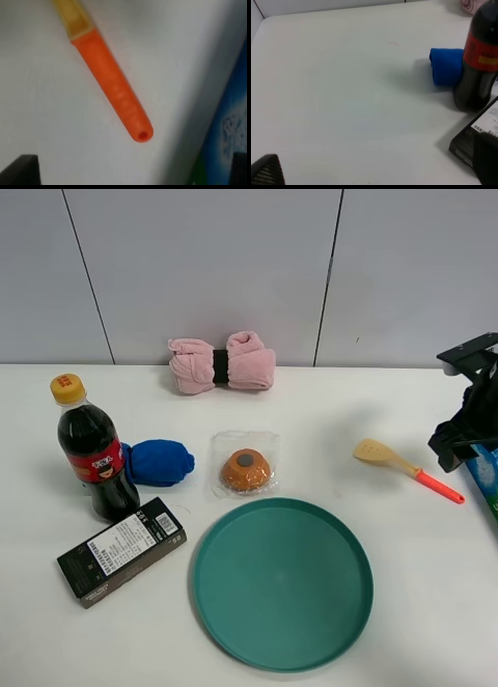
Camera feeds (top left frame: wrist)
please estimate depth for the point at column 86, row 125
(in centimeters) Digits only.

21

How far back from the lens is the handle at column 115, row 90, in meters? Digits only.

0.19

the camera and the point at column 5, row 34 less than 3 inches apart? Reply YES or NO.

NO

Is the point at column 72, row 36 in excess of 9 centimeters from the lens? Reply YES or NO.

YES

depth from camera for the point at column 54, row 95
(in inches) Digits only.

8

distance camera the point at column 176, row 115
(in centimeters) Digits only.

21

